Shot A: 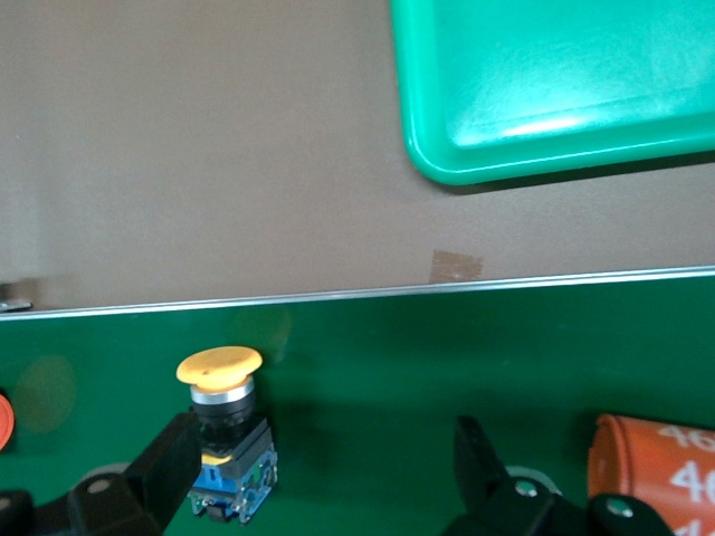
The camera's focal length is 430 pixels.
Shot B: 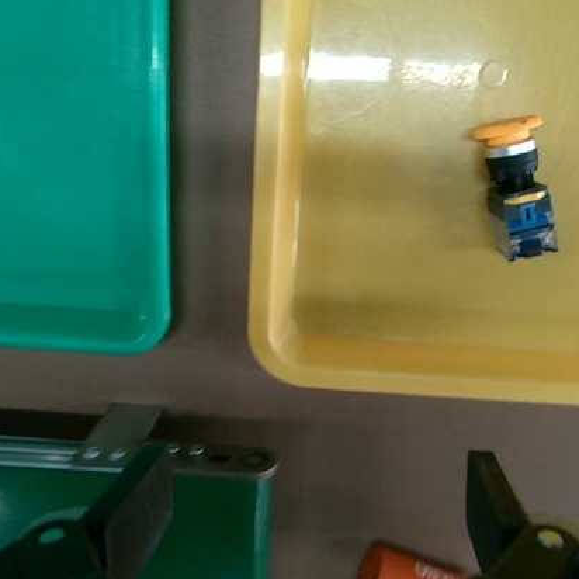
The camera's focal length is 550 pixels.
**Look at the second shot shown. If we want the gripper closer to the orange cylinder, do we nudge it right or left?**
Right.

